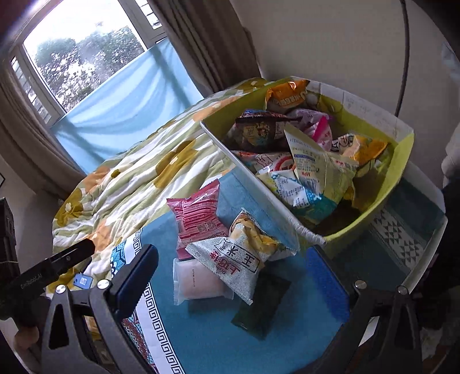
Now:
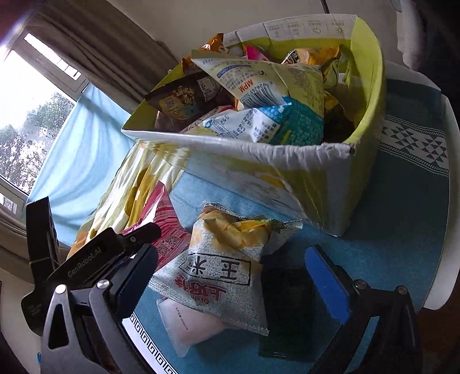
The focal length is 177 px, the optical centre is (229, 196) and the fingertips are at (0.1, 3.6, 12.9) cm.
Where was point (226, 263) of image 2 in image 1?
[248, 256]
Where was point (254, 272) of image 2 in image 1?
[259, 267]
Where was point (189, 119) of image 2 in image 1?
[256, 147]
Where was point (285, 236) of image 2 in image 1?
[283, 255]
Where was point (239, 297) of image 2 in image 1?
[246, 277]
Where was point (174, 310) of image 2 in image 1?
[190, 271]
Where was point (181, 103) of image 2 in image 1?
[258, 134]
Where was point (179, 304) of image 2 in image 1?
[203, 267]
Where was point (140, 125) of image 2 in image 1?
[215, 125]
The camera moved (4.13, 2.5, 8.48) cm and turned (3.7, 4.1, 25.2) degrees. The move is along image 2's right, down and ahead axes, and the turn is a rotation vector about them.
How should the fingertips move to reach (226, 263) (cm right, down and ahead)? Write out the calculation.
In image 1: (248, 256)
Lens distortion: small
With the camera's turn undone = (248, 256) rotated by (-3.7, -4.1, -25.2) degrees = (262, 257)
Parallax in x = 262 - 226 = 36 px
Pixels from centre = 262 - 229 = 33 px
Depth = (focal length * move right - pixels from centre * move ahead) / parallax = (177 * 4.13 - 33 * 8.48) / 36 = (731.01 - 279.84) / 36 = 451.17 / 36 = 12.5 cm
Right of the camera: about -0.2 cm
Down from the camera: about 5.0 cm
Offset = (right, down, depth) - fingertips = (-0.2, 5.0, 12.5) - (0.1, 3.6, 12.9) = (-0.3, 1.4, -0.4) cm
Between the fingers? maybe
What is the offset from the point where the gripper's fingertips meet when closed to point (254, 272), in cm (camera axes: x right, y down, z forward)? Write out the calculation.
In image 1: (259, 267)
Lens distortion: too large to triangulate
Estimated depth: about 12.3 cm
Right of the camera: about 1.8 cm
Down from the camera: about 5.7 cm
Offset = (right, down, depth) - fingertips = (1.8, 5.7, 12.3) - (0.1, 3.6, 12.9) = (1.7, 2.1, -0.6) cm
Between the fingers? maybe
